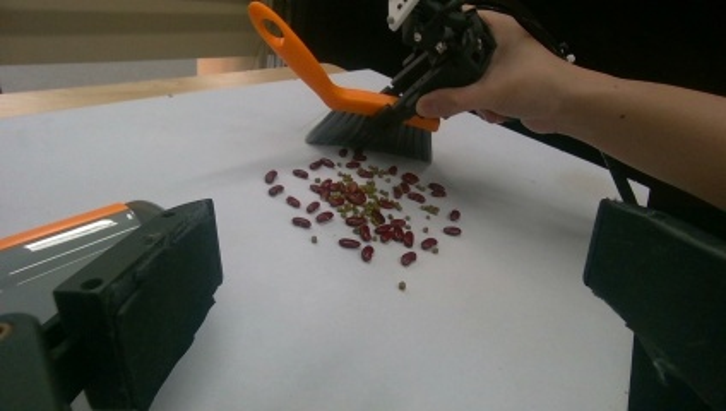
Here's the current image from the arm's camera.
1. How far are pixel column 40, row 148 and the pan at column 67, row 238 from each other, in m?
~0.129 meters
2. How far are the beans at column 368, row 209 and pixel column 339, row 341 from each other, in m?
~0.135 meters
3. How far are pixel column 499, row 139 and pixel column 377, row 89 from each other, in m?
~0.210 meters
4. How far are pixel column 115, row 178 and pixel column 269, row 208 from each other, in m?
~0.118 meters
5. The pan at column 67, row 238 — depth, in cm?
21.8 centimeters, roughly.
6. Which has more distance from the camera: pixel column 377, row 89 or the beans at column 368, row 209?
Pixel column 377, row 89 is farther.
